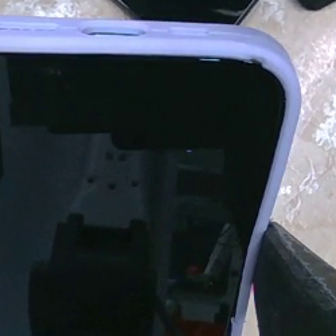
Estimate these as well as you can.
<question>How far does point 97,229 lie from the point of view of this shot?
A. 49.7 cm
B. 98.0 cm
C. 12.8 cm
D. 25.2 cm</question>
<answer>C.</answer>
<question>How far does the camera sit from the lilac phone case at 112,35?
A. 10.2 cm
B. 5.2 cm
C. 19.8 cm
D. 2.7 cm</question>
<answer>A.</answer>
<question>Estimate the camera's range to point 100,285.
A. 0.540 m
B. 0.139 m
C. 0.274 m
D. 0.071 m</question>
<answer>B.</answer>
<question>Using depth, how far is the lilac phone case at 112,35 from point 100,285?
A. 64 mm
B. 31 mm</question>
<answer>A.</answer>
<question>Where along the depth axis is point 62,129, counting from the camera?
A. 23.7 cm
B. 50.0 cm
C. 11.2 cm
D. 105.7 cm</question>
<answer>C.</answer>
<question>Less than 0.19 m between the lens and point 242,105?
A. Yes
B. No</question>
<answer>A.</answer>
